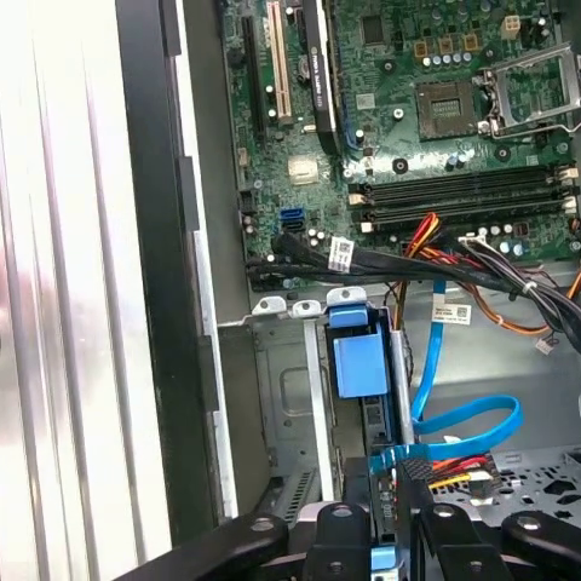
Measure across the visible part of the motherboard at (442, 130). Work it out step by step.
Actual span ~ 24.1 cm
Edges: (235, 132), (566, 129)
Span in pixels = sqrt((566 - 235)**2 + (132 - 129)**2) = 331 px
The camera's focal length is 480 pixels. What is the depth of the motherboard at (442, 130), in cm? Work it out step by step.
Depth = focal length * actual span / span in pixels = 480 * 24.1 / 331 = 34.9 cm
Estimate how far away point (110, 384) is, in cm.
37.6
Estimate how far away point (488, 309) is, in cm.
33.5
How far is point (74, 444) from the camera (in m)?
0.376
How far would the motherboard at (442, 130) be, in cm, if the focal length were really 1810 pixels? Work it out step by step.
Depth = focal length * actual span / span in pixels = 1810 * 24.1 / 331 = 131.8 cm
